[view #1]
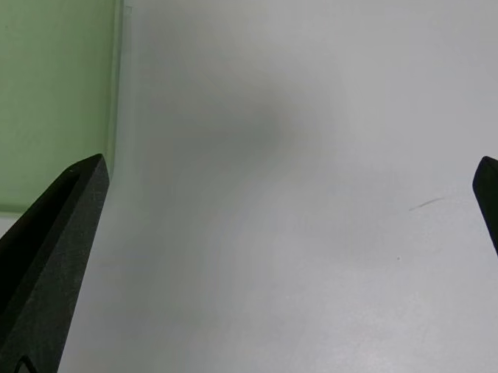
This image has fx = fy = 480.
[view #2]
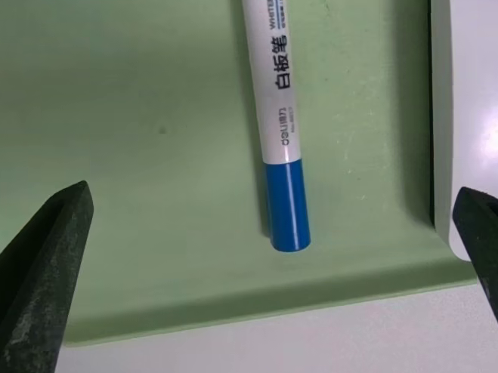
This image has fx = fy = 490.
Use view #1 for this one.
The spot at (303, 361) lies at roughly 30.1 centimeters from the camera.
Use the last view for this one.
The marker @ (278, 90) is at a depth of 18.1 centimeters.
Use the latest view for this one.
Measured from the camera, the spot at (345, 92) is 19.9 centimeters away.
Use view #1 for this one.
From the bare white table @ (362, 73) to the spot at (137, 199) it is 16.4 centimeters.
